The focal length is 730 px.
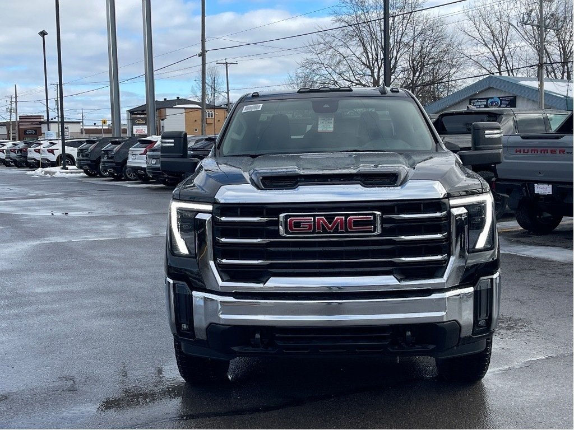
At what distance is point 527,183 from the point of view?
35.6ft

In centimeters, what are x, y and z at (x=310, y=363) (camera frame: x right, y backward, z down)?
(17, -523, 106)

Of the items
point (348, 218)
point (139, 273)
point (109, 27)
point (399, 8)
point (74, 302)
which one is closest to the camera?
point (348, 218)

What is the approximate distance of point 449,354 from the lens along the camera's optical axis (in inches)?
163

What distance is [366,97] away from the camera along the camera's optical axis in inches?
238

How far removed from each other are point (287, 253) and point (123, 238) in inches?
336

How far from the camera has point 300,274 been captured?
404 cm

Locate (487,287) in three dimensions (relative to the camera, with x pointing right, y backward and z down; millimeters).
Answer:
(1129, -4125, 409)

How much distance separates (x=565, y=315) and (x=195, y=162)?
11.7 ft

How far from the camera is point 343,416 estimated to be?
13.9 feet

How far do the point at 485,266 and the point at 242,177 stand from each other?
4.83 ft

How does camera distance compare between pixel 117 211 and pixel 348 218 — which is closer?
pixel 348 218

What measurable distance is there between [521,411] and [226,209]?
207 cm

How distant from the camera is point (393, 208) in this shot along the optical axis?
3.98 meters

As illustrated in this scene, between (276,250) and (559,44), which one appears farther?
(559,44)

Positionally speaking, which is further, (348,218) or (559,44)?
(559,44)

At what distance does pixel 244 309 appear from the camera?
397 centimetres

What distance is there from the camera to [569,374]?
4.91 metres

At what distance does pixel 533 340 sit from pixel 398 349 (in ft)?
7.21

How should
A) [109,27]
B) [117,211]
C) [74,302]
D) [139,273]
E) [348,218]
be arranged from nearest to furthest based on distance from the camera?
1. [348,218]
2. [74,302]
3. [139,273]
4. [117,211]
5. [109,27]

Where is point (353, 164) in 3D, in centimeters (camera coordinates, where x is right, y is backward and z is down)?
(41, -443, -31)

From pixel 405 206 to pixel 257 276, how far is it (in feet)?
2.96

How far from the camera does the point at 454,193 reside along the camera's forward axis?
4082mm
